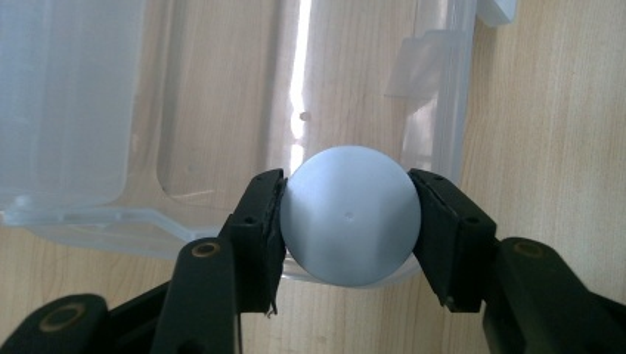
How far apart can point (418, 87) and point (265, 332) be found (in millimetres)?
204

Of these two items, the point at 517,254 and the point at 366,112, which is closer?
the point at 517,254

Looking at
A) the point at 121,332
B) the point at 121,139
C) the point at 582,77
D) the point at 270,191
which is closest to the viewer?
the point at 121,332

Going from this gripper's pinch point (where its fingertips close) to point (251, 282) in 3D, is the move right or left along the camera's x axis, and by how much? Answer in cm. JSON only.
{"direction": "left", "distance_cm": 2.4}

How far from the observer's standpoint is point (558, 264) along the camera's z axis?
6.3 centimetres

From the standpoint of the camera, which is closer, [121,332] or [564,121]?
[121,332]

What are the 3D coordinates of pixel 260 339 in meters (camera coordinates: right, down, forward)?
(-0.038, 0.119, 0.232)

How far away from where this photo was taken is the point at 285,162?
8.96 inches

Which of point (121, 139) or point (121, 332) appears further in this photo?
point (121, 139)

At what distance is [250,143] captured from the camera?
23.0cm

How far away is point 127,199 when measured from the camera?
243 mm

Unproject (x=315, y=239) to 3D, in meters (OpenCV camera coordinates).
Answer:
(0.001, 0.017, 0.089)

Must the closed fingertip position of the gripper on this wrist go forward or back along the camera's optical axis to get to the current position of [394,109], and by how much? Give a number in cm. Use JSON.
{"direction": "forward", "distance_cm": 10.4}

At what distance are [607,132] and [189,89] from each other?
0.282 metres

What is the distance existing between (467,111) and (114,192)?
263 millimetres

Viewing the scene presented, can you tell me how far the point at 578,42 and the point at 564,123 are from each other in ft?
0.171

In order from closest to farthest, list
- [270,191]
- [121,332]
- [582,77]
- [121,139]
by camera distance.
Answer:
[121,332], [270,191], [582,77], [121,139]

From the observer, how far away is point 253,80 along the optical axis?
0.229 meters

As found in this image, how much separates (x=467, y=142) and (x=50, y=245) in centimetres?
32.3

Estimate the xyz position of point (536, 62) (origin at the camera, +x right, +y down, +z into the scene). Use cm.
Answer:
(14.5, -7.5, 20.7)

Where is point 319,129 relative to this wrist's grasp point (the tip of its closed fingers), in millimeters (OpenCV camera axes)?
(-5, -41, 111)

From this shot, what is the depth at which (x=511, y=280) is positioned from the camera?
0.201 ft

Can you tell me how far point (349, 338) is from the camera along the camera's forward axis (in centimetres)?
22.4

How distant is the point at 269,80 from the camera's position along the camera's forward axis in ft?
0.747

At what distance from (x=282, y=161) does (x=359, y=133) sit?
0.187ft

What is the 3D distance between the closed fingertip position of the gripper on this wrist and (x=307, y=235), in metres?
0.028

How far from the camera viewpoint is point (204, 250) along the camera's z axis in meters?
0.071
